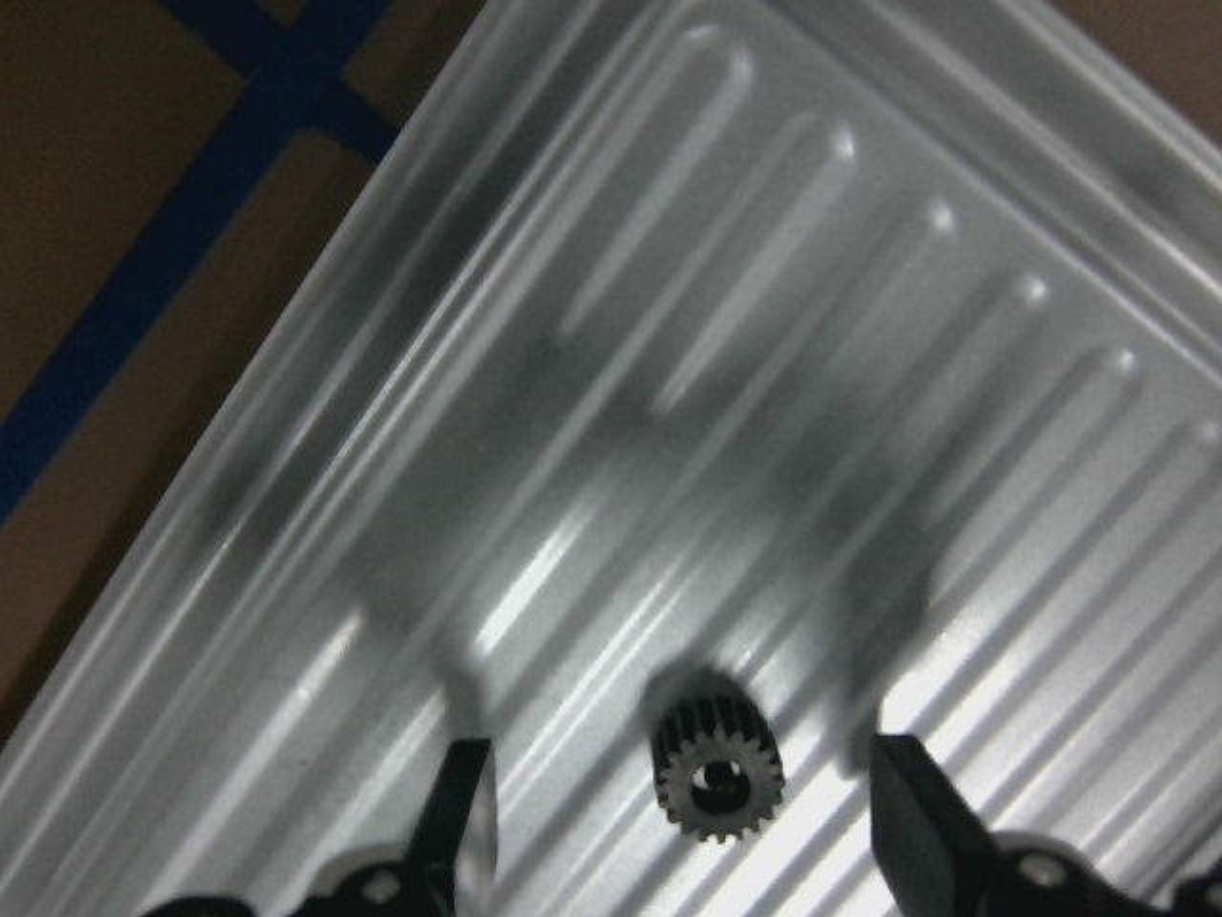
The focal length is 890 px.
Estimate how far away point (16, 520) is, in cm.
15.1
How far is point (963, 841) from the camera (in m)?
0.113
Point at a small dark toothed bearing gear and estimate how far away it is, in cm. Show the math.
Pixel: (718, 778)
Endpoints: (702, 696), (730, 835)
Size in the image = √((730 − 702)² + (835 − 696)²) = 142 px
Real size ≈ 2.2 cm
Distance from the camera = focal length × real size ÷ size in the image = 890 × 2.2 ÷ 142 = 13.8 cm
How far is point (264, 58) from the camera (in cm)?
13.7
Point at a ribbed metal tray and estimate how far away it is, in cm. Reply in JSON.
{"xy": [766, 342], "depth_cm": 14.3}
